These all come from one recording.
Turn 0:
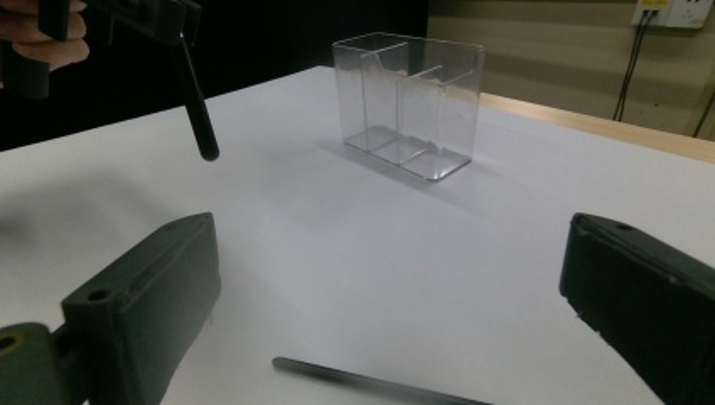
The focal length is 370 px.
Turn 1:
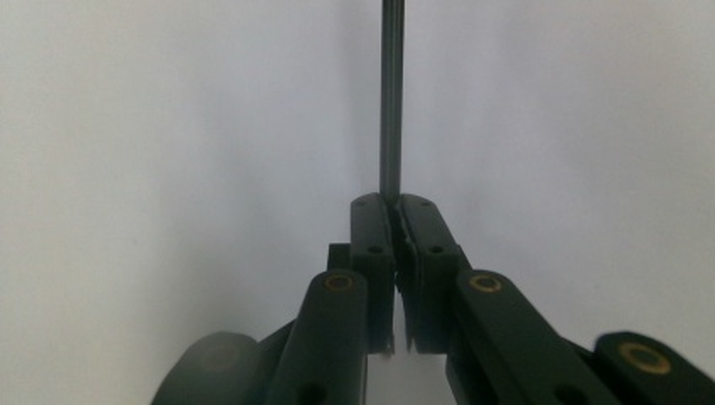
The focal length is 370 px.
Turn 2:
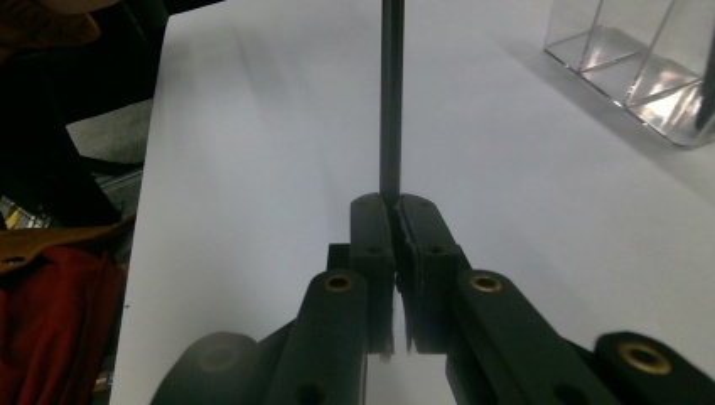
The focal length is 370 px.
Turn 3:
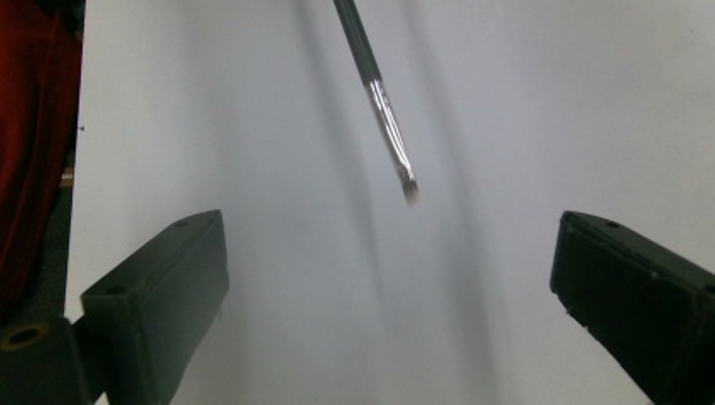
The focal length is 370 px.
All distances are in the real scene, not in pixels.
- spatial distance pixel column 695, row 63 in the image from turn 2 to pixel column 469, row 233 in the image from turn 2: 13.4 cm
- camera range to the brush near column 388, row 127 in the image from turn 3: 15.6 cm
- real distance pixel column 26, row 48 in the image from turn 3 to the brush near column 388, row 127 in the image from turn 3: 23.1 cm
